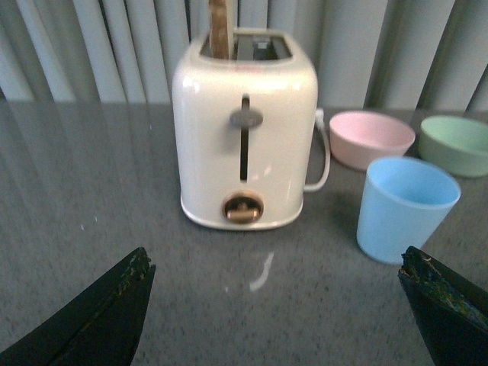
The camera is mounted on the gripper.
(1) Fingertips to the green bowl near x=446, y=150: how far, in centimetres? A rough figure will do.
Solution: about 40 centimetres
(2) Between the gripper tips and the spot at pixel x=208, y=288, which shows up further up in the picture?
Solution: the gripper tips
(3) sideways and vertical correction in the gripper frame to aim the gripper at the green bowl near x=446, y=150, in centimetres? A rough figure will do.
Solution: right: 26 centimetres; down: 9 centimetres
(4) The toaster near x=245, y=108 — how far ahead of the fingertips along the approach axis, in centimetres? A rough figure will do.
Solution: about 15 centimetres
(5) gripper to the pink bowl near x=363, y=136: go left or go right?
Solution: right
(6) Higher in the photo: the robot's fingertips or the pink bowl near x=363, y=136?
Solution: the pink bowl near x=363, y=136
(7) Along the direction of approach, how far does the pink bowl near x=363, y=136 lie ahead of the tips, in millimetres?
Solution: about 381 millimetres
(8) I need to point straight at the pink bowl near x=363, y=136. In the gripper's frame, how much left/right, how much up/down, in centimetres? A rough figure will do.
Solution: right: 18 centimetres; down: 10 centimetres
